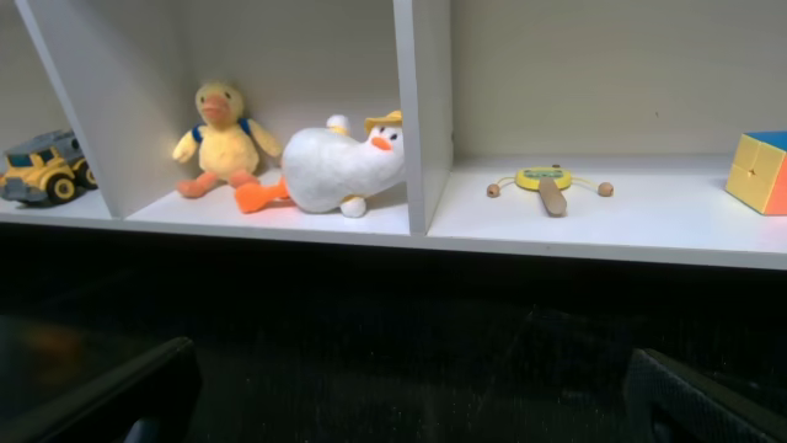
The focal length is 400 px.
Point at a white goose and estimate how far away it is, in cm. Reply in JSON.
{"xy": [338, 166], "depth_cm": 34.3}
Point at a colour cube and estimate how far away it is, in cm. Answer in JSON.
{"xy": [761, 174], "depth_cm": 30.5}
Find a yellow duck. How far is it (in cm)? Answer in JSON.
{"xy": [223, 138], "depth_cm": 45.0}
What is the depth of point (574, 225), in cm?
31.4
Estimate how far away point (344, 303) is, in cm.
39.6
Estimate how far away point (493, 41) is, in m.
0.417
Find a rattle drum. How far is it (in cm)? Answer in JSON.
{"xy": [547, 185], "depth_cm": 36.2}
